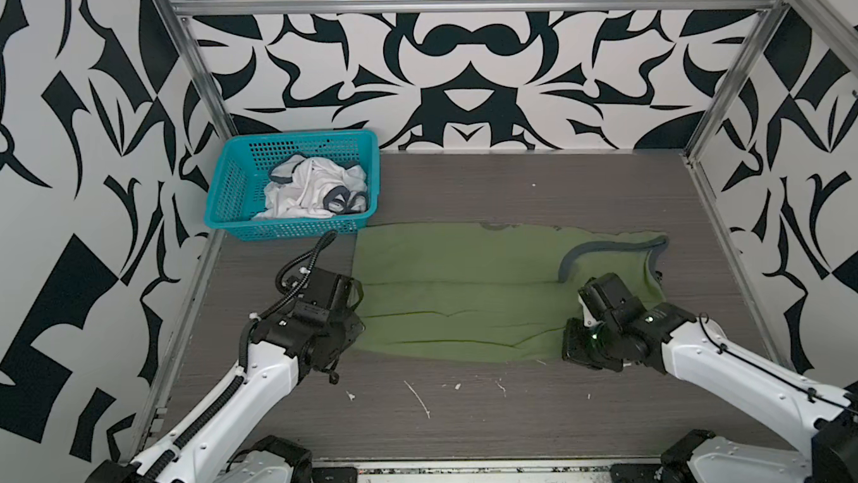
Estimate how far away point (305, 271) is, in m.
0.672
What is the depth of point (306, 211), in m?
0.967
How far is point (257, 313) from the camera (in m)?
0.629
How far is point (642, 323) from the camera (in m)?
0.621
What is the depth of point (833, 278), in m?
0.834
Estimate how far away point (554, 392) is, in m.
0.856
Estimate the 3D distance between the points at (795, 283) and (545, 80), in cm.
65.5
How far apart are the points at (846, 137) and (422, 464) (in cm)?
89.3
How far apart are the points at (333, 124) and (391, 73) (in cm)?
21.5
